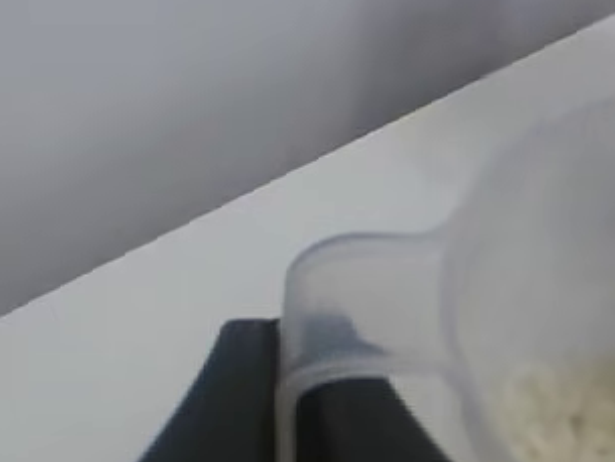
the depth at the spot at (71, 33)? ~18.2 in
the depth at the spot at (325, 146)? ~22.0 in
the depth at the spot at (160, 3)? ~18.7 in
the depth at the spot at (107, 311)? ~17.0 in
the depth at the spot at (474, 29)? ~22.4 in
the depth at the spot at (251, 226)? ~17.9 in
